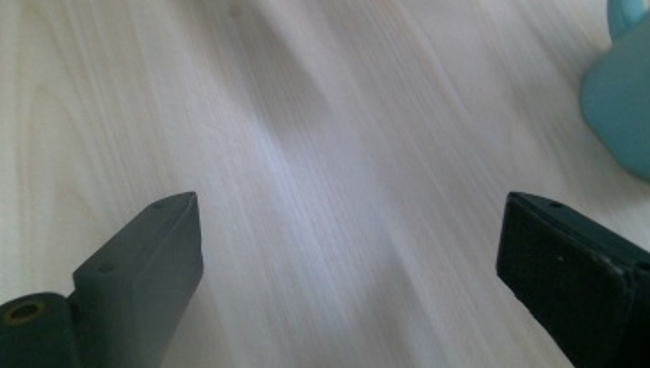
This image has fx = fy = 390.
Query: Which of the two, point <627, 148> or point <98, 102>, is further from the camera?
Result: Point <627, 148>
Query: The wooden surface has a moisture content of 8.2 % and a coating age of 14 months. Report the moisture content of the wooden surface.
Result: 8.2 %
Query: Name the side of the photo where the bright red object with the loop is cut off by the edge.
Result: The object with the loop is teal rather than red, and it is cut off by the right edge.
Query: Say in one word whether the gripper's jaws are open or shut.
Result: open
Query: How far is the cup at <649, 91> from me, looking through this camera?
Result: 149 mm
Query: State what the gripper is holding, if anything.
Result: nothing
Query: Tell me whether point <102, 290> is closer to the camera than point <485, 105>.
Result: Yep
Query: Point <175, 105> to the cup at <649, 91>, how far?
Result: 180 mm
